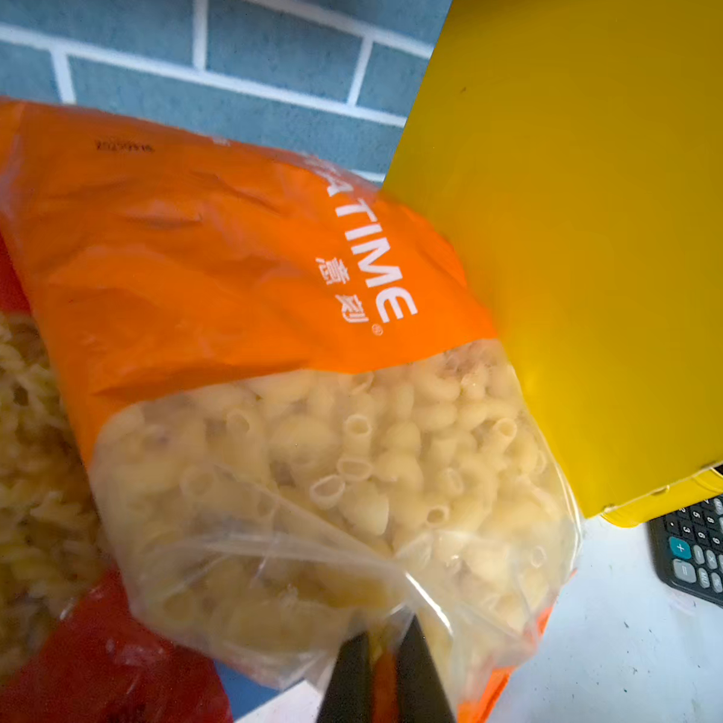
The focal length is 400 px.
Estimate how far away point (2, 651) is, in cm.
8.7
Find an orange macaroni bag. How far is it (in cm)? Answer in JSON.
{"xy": [325, 473], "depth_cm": 11.2}
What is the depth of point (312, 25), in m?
0.22
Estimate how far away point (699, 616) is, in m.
0.39
